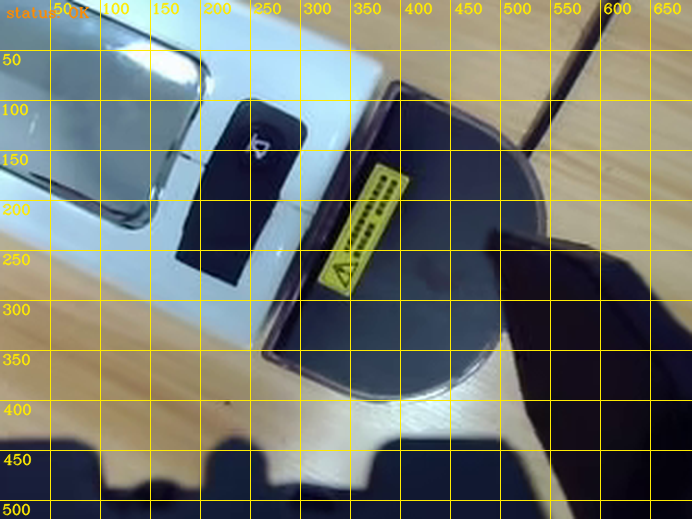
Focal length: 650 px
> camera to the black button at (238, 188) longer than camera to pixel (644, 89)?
No
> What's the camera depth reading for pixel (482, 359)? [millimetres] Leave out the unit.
231
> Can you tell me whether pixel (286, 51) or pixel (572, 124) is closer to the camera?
pixel (286, 51)
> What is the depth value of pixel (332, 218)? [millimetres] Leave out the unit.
228
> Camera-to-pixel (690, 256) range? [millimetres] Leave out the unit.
399
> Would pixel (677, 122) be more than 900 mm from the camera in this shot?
No
